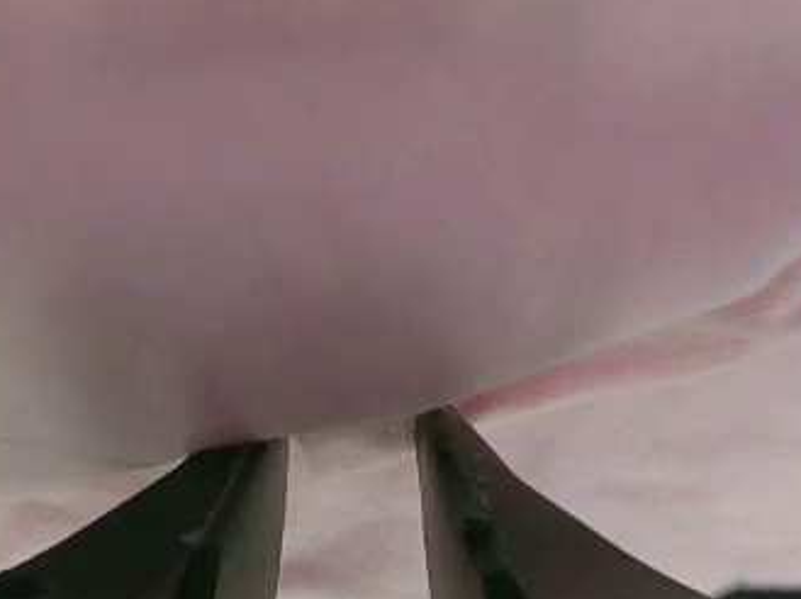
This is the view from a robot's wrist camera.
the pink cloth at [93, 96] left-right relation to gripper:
Left.
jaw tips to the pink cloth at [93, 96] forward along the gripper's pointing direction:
0.5 in.
